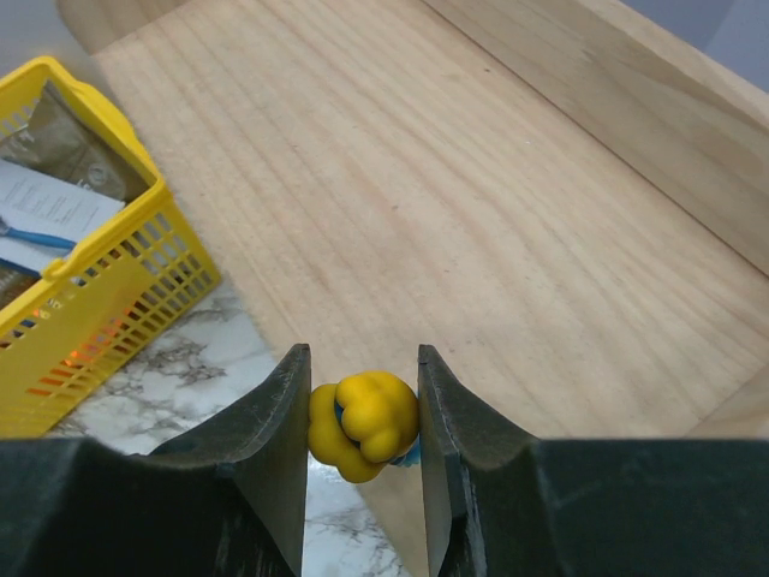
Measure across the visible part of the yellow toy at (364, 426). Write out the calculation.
True span ≈ 2.9 cm
Edge pixels: (364, 373), (364, 481)
Apparent span = 481 - 373 = 108 px
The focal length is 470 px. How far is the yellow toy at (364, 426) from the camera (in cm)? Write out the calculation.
Distance from the camera = focal length · true span / apparent span = 470 · 2.9 / 108 = 12.6 cm
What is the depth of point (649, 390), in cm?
17.9
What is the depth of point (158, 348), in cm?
68.6
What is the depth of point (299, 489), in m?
0.113
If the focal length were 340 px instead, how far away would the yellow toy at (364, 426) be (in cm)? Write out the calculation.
Distance from the camera = focal length · true span / apparent span = 340 · 2.9 / 108 = 9.1 cm
